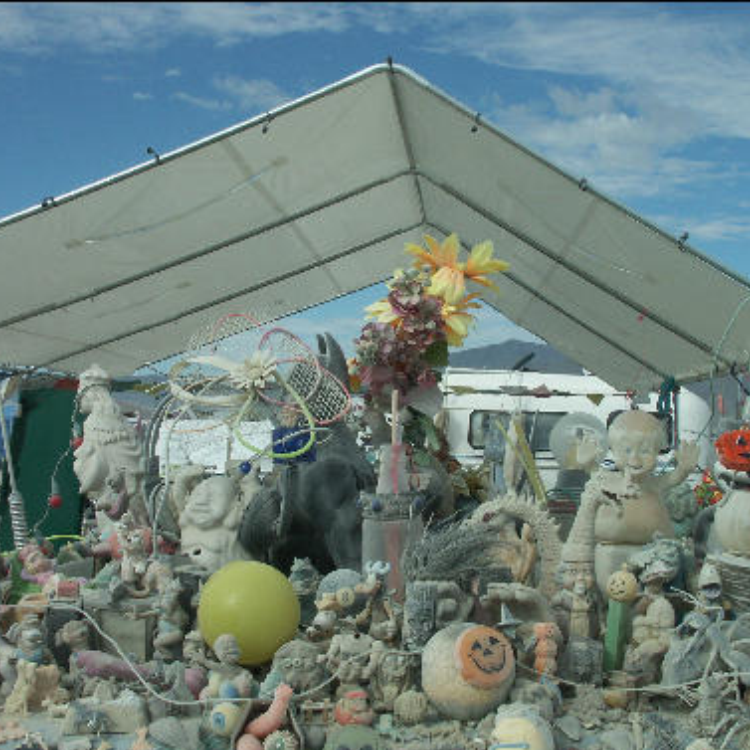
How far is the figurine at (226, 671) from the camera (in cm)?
128.0
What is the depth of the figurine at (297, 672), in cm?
125.0
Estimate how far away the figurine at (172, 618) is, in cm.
141.0
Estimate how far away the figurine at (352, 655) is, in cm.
131.0
